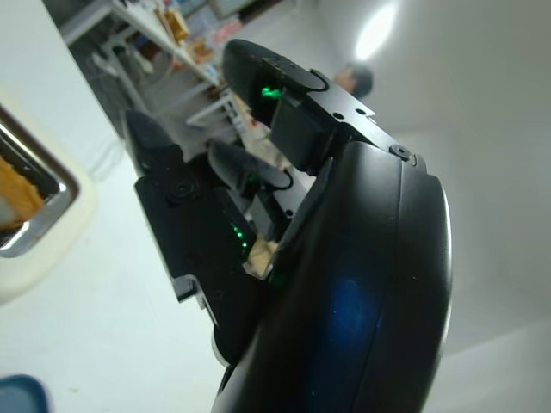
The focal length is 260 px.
Between the spot at <21, 367> and the spot at <40, 149>, the one that comes first in depth is the spot at <40, 149>.
From where the picture was taken, the spot at <18, 203> is about 14.9 centimeters away.
Between the spot at <54, 227> and the spot at <34, 305>, the lens is nearest to the spot at <54, 227>.
